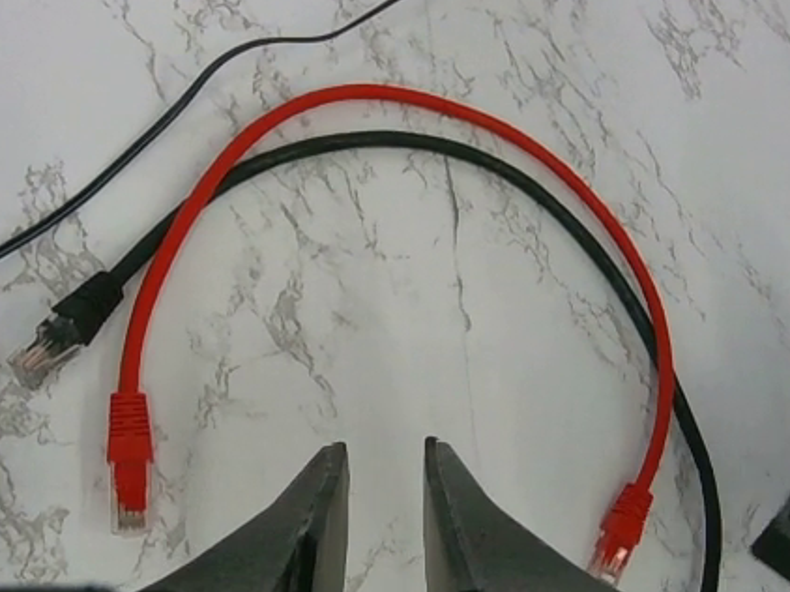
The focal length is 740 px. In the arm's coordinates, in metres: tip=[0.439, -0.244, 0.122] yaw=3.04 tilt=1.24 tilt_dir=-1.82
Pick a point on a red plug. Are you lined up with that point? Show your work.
Red plug: pixel (128, 452)
Spot straight below the gripper: (261, 525)
Gap right in the picture ≈ -0.045 m
Gap up in the picture ≈ 0.019 m
Picture right, in the arm's axes = (cos(yaw), sin(yaw)) = (cos(3.04), sin(3.04)) = (-0.995, 0.101)
Picture up, in the arm's axes = (-sin(yaw), cos(yaw)) = (-0.101, -0.995)
Move = gap right × picture right + gap up × picture up = -0.045 × (-0.995, 0.101) + 0.019 × (-0.101, -0.995) = (0.043, -0.023) m
New position = tip + move = (0.439, -0.244) + (0.043, -0.023) = (0.482, -0.267) m
Distance to move = √(0.043² + (-0.023)²) = 0.049 m
Lined up (within 0.02 m)? 0.049 ≥ 0.02, so no
